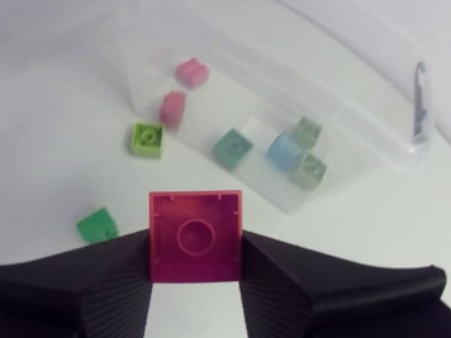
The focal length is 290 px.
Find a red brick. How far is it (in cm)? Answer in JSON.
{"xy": [195, 237], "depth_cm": 9.7}
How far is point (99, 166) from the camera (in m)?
0.295
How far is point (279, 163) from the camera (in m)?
0.241
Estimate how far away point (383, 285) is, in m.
0.041
